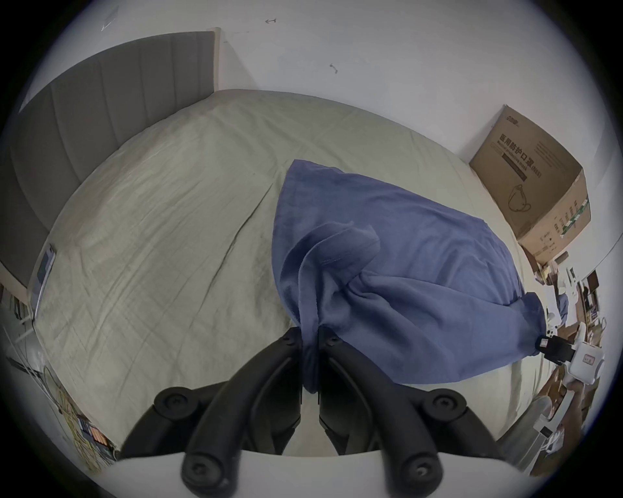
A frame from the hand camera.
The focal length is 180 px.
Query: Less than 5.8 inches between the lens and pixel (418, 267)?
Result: No
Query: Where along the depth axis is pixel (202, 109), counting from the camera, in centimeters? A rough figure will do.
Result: I'd say 44 centimeters.
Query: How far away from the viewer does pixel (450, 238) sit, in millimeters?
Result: It's about 279 millimeters away.
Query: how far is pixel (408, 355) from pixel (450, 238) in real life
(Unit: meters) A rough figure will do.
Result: Best guess: 0.24 meters.
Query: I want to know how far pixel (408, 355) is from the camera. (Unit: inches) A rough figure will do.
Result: It's 6 inches away.
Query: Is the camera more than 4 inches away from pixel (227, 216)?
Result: Yes
